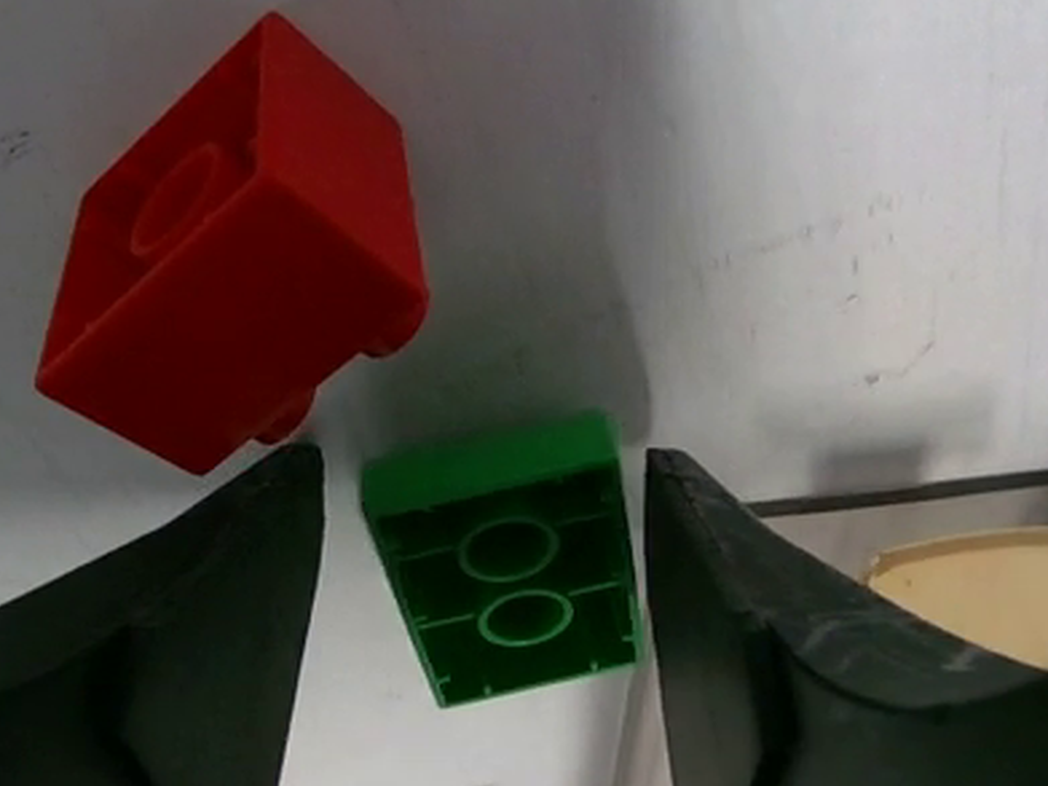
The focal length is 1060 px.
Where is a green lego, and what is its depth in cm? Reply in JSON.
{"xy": [497, 529], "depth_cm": 14.4}
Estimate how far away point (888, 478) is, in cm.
17.5
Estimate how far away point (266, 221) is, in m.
0.087
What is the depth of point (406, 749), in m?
0.208
